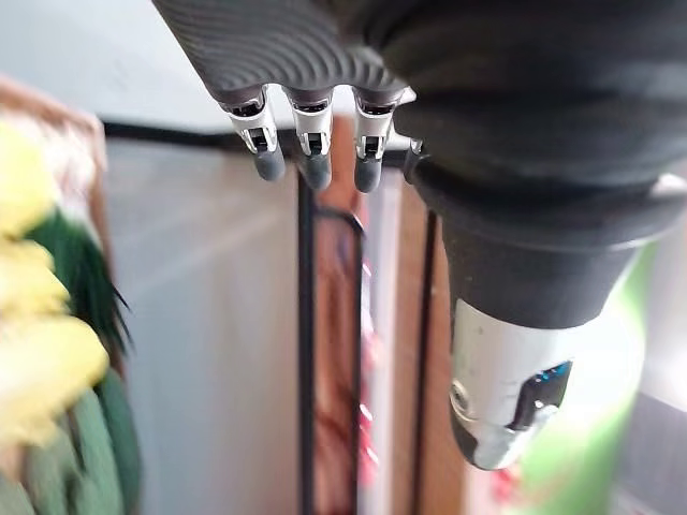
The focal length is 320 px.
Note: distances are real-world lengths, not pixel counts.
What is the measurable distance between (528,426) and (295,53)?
0.374 feet

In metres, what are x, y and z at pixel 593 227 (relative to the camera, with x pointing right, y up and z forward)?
(0.040, 0.007, 0.055)

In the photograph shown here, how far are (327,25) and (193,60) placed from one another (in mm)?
39

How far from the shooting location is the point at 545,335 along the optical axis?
7.6 cm

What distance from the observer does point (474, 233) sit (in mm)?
67

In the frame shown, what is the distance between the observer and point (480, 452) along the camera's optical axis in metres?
0.10

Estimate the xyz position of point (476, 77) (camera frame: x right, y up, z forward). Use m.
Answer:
(0.018, 0.028, 0.049)

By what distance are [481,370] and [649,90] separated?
0.225 feet

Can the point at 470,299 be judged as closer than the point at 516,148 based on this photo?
No

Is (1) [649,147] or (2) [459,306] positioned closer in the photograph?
(1) [649,147]

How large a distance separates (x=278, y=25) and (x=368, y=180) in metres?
0.13

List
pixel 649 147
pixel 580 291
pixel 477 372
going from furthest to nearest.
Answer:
pixel 477 372 > pixel 580 291 > pixel 649 147

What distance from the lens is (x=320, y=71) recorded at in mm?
78

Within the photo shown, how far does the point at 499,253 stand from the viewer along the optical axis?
6.9 cm

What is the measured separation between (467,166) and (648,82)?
26 mm

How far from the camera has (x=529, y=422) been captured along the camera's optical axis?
0.302ft

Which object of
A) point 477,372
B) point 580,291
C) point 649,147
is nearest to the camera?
point 649,147

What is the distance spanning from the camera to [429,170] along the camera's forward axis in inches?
2.70

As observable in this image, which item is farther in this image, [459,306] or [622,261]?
[459,306]

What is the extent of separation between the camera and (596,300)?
0.07 m

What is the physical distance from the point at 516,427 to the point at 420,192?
0.242 feet

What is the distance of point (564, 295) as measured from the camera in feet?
0.23

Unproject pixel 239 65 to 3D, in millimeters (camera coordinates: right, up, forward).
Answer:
(-27, 49, 79)
